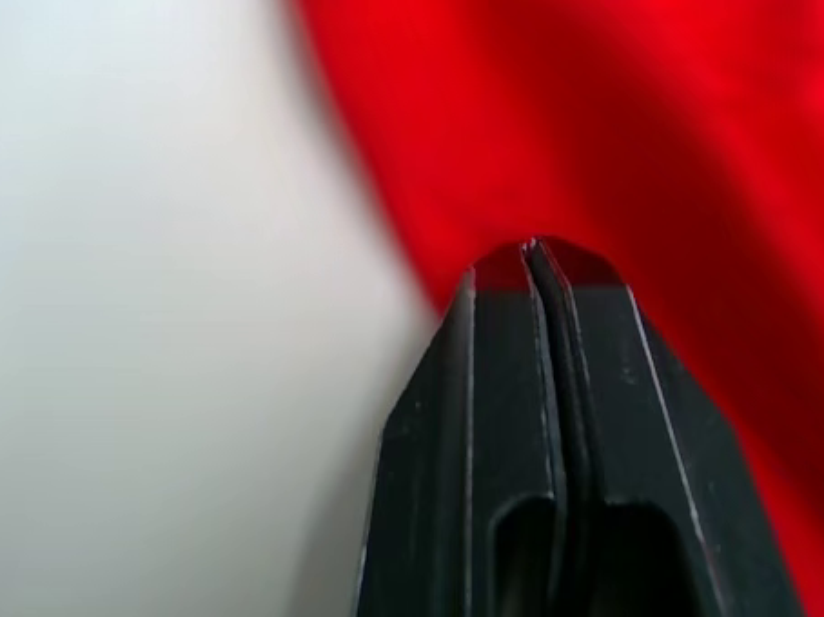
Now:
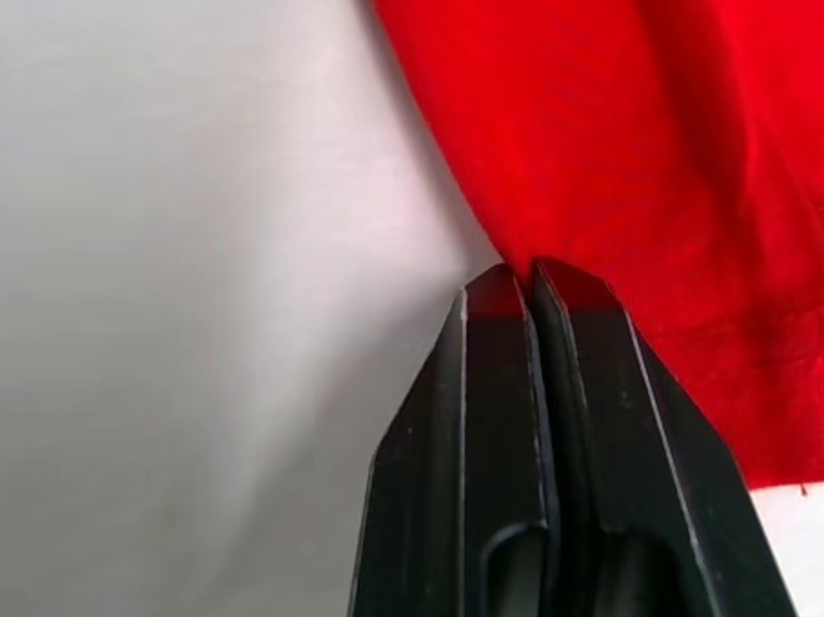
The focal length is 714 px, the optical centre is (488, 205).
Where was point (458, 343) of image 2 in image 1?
on the gripper
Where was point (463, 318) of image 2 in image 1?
on the gripper
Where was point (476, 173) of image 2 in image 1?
moved
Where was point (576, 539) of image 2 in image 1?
on the gripper
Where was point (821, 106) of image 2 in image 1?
out of view
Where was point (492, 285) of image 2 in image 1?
on the gripper
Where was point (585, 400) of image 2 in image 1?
on the gripper
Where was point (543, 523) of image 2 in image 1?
on the gripper
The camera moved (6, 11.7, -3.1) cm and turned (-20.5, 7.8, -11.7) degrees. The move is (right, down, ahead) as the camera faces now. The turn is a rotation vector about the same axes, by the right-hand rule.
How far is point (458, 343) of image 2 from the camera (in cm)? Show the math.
Same point in image 1: it moves with the camera, so can't triangulate
Depth by eye ≈ 7.3 cm
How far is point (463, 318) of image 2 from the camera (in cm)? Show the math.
Same point in image 1: it moves with the camera, so can't triangulate
Depth by eye ≈ 7.6 cm
